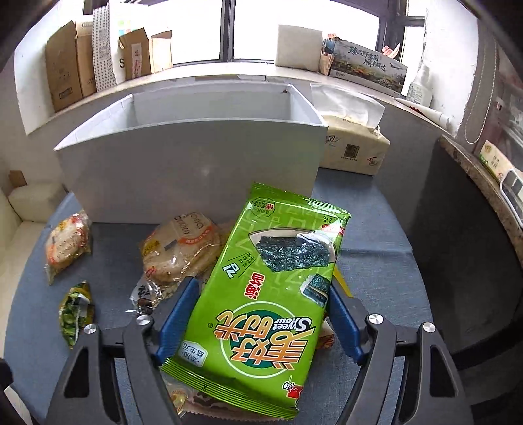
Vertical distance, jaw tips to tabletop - 5 centimeters
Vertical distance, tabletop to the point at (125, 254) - 0 centimeters
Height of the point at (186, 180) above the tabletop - 6 centimeters
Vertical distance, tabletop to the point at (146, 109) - 9 centimeters
